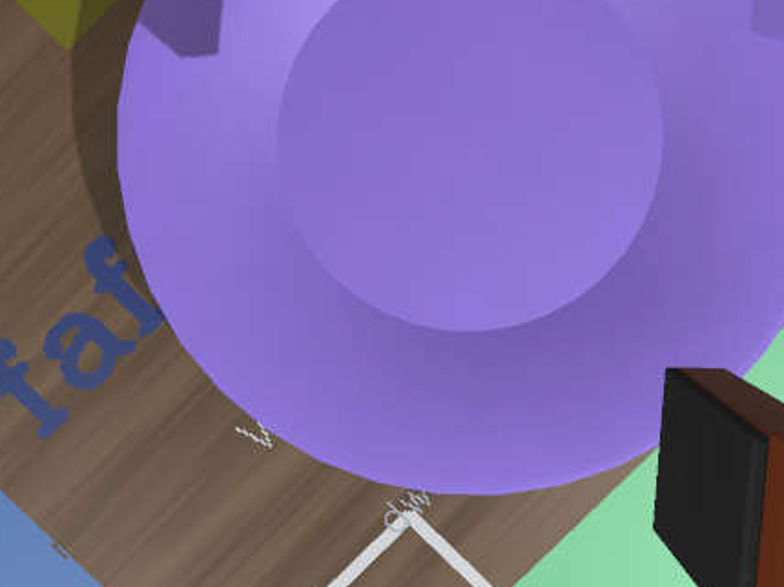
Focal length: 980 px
Side offset from my fingertips to the plate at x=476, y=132?
A: left 4.3 centimetres
B: right 4.3 centimetres
B: right 4.3 centimetres
How far in front of the tool tip does the plate sit along the gripper's axis, ignoring sideways offset?
A: 10.4 centimetres
B: 5.9 centimetres
A: 10.4 centimetres
Where does the point at x=161, y=567 sit relative to the end effector, in its frame, along all three axes?
A: right 3.5 centimetres, then down 7.4 centimetres, then forward 10.8 centimetres
B: right 3.5 centimetres, then up 7.4 centimetres, then forward 10.8 centimetres
C: left 3.5 centimetres, then down 7.4 centimetres, then forward 10.8 centimetres
D: left 3.5 centimetres, then up 7.4 centimetres, then forward 10.8 centimetres
C: left 3.5 centimetres, then down 7.4 centimetres, then forward 10.8 centimetres
how far is the point at x=538, y=223 off the gripper line vertically in the hand cam
up 1.5 centimetres
vertical offset, wrist-cam image, gripper line to the plate
A: down 3.7 centimetres
B: up 3.7 centimetres
B: up 3.7 centimetres
